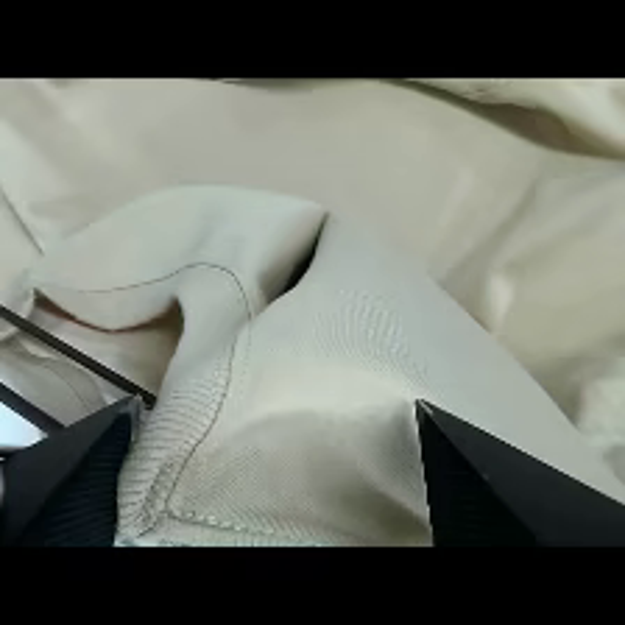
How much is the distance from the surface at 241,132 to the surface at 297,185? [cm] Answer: Roughly 5.1 cm.
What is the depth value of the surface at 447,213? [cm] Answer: It's 41.1 cm away.
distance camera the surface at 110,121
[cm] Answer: It's about 41.5 cm away.
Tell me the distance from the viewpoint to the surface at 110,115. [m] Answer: Depth: 0.415 m.
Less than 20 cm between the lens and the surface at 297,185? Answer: No
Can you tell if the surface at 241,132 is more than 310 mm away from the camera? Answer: Yes
